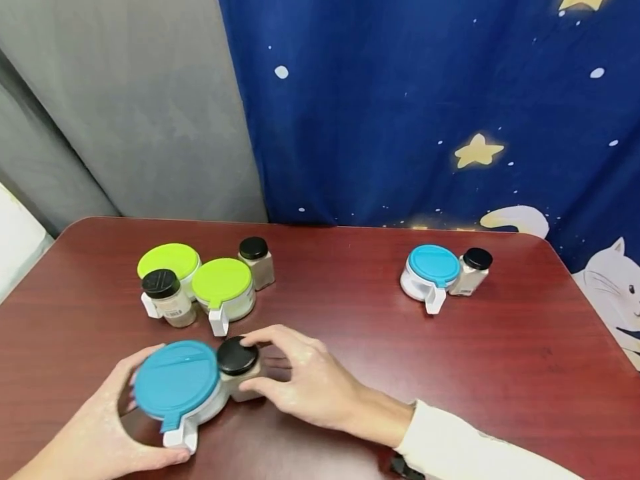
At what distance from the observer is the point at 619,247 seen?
0.487m

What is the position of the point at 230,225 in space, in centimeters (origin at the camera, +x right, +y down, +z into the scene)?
(-18.8, -3.4, 67.3)

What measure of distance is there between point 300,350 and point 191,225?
0.468m

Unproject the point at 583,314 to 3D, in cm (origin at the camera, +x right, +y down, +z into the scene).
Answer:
(46.5, 14.6, 53.1)

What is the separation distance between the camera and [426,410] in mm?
303

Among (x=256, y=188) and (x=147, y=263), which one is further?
(x=256, y=188)

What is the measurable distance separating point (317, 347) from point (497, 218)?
537 millimetres

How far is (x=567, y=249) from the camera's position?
64.7 centimetres

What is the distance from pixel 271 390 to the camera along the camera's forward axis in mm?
321

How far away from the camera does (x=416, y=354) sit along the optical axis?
1.543 feet

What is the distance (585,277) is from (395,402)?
1.621 ft

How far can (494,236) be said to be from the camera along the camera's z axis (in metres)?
0.671

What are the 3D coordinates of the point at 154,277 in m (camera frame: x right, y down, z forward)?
(-0.220, 0.056, 0.432)

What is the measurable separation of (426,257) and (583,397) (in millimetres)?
306

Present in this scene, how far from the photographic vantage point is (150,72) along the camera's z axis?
1.451 ft

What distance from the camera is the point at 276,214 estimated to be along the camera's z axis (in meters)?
0.642

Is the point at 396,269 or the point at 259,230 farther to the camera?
the point at 259,230

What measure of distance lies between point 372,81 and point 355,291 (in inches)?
14.45

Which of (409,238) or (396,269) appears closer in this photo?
(396,269)

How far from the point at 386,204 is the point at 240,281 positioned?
0.326 m

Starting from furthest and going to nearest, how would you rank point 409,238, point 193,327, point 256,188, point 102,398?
1. point 409,238
2. point 256,188
3. point 193,327
4. point 102,398

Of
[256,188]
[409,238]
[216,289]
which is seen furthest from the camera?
[409,238]

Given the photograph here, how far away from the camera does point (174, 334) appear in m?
0.492
